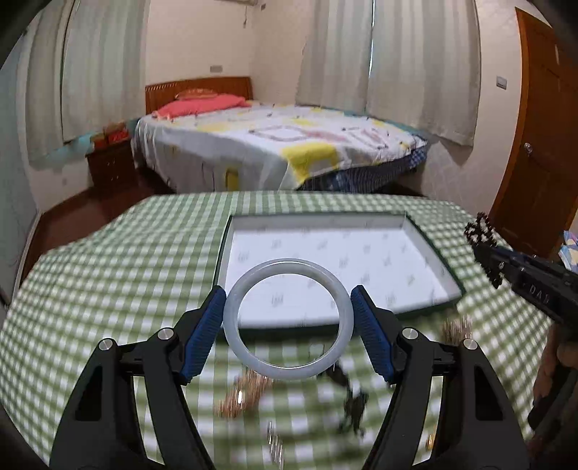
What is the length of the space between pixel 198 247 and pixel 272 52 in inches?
106.43

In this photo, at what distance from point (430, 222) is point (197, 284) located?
490 mm

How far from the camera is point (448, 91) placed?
1.02m

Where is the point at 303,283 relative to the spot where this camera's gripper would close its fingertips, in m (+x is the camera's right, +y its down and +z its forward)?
(0.019, 0.031, 0.157)

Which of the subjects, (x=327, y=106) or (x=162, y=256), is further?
(x=327, y=106)

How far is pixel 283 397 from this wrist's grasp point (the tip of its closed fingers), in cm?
12.5

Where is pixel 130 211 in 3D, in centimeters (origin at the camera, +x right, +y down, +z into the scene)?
(-40.5, -5.5, 46.2)

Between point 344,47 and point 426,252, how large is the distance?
1.95m

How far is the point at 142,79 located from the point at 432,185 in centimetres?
279.3

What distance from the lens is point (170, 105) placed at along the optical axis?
1640 mm

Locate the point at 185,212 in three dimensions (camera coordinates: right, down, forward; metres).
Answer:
(-0.231, -0.048, 0.460)

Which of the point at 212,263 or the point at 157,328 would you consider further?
the point at 212,263

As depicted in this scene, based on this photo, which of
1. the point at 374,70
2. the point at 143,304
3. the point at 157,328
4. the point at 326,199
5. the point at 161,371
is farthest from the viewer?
the point at 374,70

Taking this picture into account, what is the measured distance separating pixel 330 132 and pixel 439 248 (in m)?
0.69

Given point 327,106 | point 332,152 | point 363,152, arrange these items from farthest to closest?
1. point 327,106
2. point 363,152
3. point 332,152

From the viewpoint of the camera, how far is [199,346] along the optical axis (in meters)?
0.07

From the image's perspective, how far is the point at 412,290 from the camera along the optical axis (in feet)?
0.91

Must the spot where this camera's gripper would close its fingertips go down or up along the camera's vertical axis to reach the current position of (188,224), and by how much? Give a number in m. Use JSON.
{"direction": "up", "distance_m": 0.052}

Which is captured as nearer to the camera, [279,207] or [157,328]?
[157,328]

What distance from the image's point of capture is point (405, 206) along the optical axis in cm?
52.7

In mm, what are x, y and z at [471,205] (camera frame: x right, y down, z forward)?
(1440, -223, 1317)

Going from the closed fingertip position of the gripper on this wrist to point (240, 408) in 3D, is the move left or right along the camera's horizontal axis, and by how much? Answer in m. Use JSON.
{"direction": "left", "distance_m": 0.045}

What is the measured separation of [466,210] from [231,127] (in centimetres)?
175.8

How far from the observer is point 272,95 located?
2279mm

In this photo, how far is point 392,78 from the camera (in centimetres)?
127.9

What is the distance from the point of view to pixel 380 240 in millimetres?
371

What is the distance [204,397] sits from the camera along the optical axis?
0.16 m
